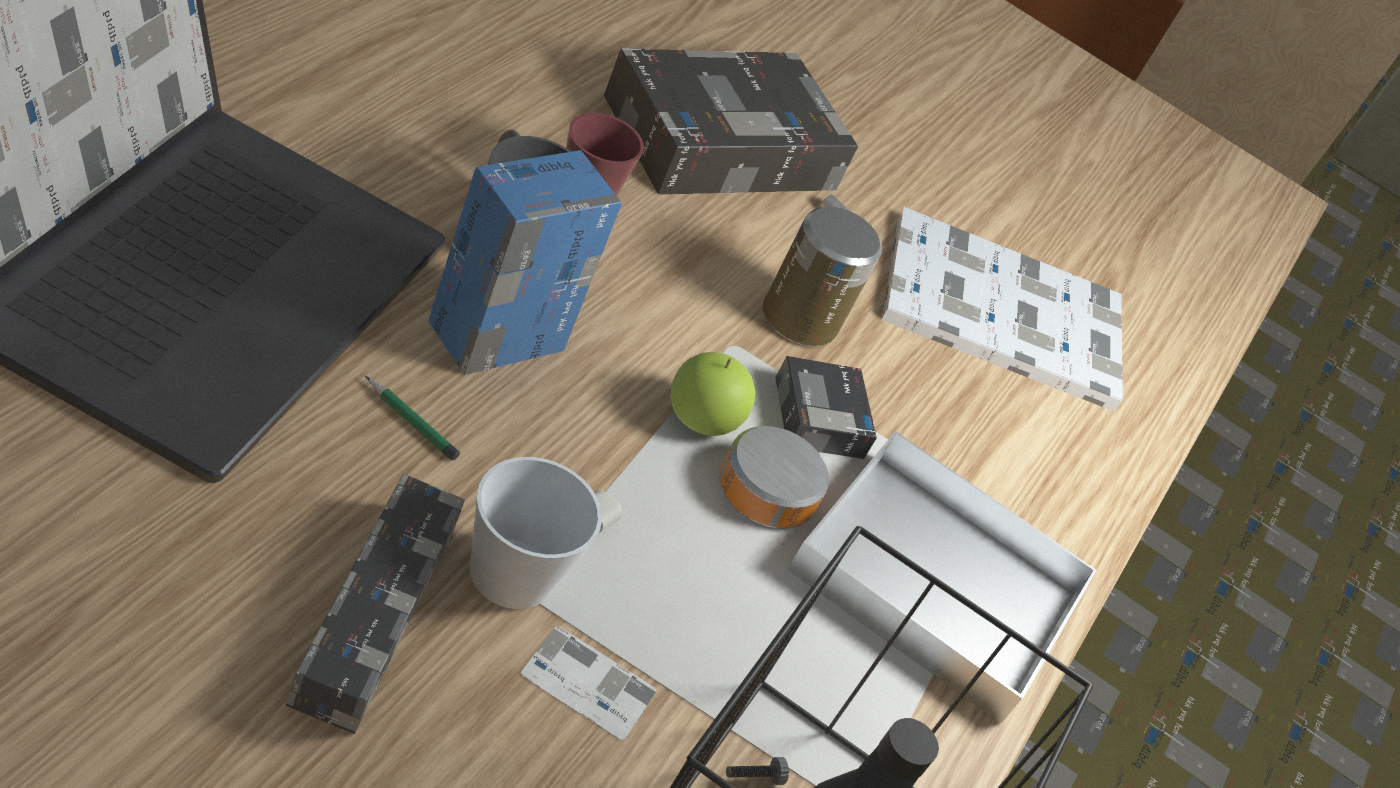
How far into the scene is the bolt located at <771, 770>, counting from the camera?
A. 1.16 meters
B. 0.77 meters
A
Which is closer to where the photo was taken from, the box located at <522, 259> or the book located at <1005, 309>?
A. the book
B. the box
B
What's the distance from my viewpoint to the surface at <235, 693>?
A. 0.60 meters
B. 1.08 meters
B
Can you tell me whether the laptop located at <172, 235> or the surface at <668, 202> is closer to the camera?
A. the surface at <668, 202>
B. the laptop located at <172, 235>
B
